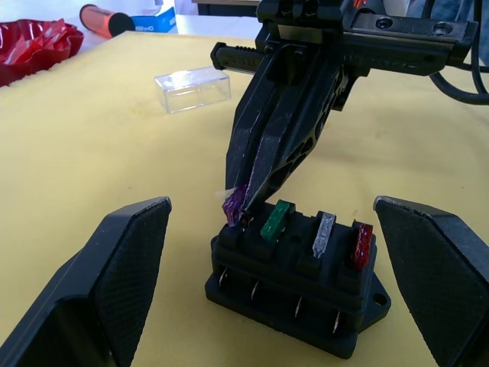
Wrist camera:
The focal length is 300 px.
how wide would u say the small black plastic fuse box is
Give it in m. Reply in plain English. The breadth of the small black plastic fuse box is about 0.052 metres.
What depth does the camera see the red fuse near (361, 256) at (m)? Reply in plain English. The camera is separated from the red fuse near (361, 256) by 0.108 metres.
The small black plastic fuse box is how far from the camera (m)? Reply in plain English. The camera sees the small black plastic fuse box at a depth of 0.113 metres.
